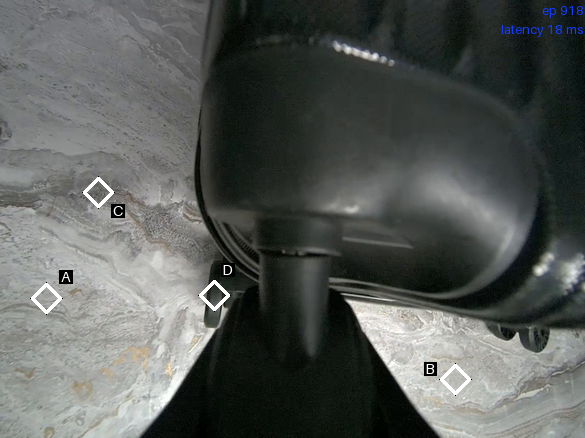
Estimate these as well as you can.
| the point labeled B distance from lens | 307 millimeters |
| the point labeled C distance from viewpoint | 221 millimeters |
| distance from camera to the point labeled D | 206 millimeters |
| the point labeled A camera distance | 206 millimeters |
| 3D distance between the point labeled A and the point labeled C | 90 millimeters |
